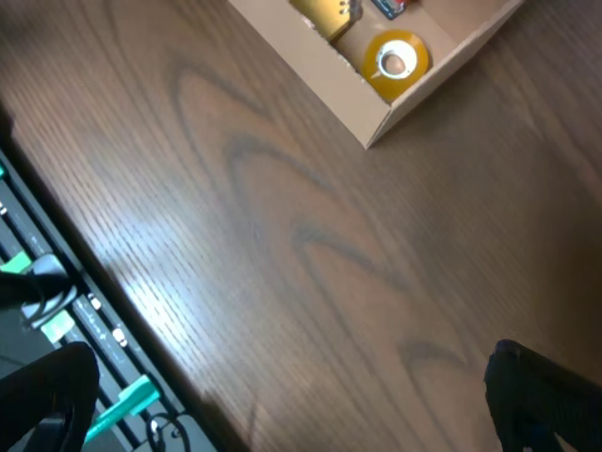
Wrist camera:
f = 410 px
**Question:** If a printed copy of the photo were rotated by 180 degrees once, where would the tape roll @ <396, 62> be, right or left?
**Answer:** left

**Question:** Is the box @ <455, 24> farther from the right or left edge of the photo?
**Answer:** left

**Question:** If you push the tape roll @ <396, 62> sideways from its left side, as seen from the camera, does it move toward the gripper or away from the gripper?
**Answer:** away from the gripper

